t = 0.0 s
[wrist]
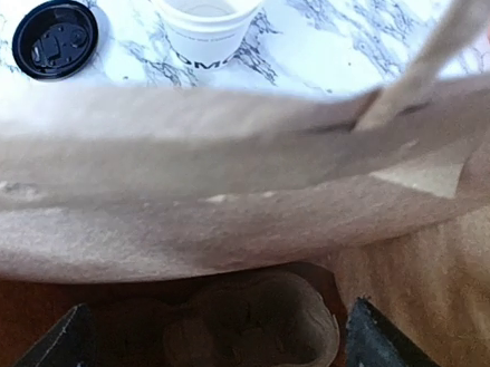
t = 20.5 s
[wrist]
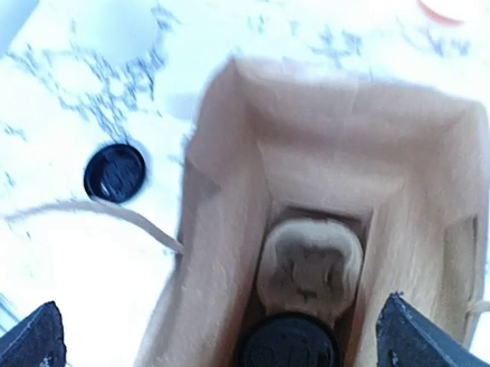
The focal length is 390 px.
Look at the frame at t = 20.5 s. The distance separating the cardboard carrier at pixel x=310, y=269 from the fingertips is 0.327 meters.
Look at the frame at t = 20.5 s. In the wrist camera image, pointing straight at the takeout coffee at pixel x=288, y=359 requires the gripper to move down.
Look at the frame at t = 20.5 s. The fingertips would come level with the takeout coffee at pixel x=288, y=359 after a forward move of 0.088 meters.
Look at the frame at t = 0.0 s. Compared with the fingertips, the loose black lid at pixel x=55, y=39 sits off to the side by 0.164 meters left.
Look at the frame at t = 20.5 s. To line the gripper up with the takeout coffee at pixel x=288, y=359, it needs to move 0.052 meters right.
